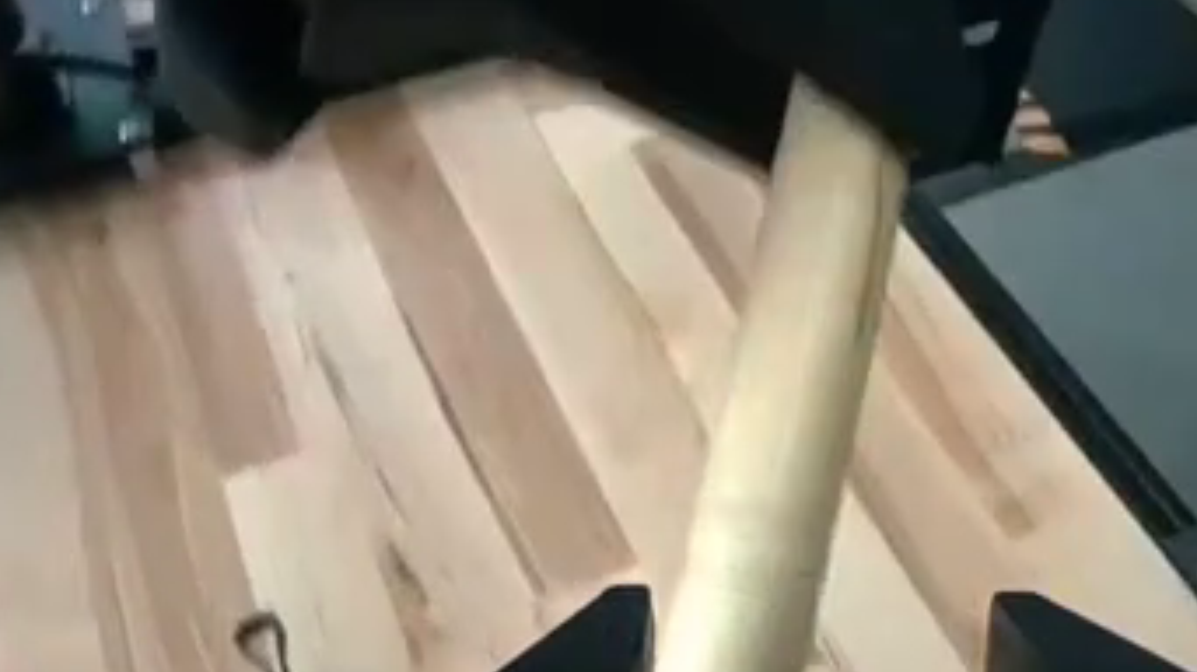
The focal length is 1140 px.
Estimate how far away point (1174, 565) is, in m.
0.432
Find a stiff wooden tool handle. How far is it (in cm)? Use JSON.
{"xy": [757, 558], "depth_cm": 12.6}
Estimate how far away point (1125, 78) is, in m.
2.021
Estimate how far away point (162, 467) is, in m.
0.442
